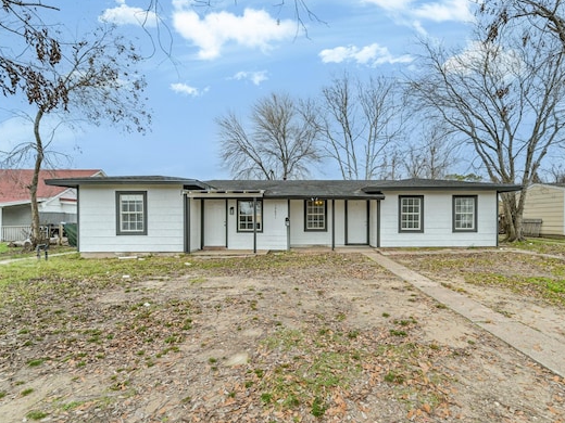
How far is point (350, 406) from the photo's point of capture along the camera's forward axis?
7.80 feet

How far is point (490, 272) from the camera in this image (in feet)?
25.3

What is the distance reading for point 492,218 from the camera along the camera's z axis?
1266 cm

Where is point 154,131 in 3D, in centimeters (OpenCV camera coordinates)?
(-334, -211, 900)

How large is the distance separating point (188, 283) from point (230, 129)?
21.6 metres

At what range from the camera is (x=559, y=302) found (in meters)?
5.06

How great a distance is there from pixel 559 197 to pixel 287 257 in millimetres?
15794

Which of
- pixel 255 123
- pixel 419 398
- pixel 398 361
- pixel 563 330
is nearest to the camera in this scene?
pixel 419 398

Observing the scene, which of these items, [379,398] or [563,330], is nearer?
[379,398]

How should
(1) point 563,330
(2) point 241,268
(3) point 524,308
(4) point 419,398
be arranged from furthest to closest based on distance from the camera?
(2) point 241,268, (3) point 524,308, (1) point 563,330, (4) point 419,398

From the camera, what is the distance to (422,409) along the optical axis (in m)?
2.30

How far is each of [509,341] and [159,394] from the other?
3.64 meters

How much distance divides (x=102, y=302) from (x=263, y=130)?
905 inches

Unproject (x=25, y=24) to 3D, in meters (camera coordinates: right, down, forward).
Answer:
(-2.13, -1.56, 2.93)

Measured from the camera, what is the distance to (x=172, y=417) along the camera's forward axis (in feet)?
7.83

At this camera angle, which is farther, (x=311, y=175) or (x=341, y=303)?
(x=311, y=175)

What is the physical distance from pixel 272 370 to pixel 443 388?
1.47 meters

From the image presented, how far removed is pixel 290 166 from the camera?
2729 cm

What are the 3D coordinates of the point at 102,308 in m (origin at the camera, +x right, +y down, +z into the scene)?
(-2.75, 1.50, 5.26)

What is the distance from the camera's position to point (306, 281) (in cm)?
704

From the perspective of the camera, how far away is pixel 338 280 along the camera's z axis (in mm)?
7126

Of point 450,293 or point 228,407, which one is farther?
point 450,293

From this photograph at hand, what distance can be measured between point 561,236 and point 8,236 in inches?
1155
